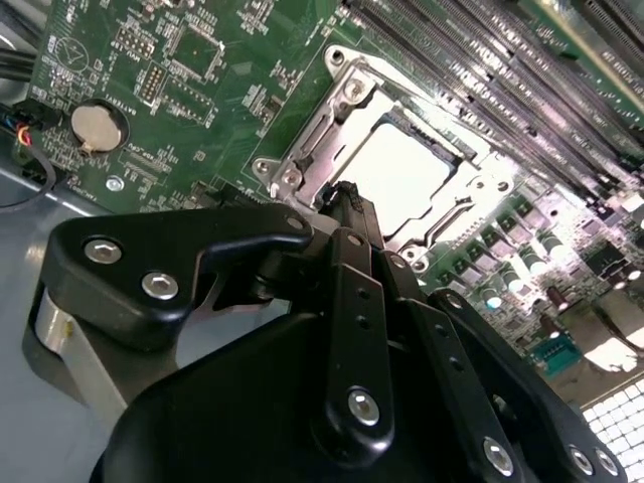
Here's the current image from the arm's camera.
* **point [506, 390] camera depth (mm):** 97
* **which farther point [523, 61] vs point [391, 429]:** point [523, 61]
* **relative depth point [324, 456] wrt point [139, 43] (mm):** -90
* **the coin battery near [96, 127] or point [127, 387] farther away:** coin battery near [96, 127]
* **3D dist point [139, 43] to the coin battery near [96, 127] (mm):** 39
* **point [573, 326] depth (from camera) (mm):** 219
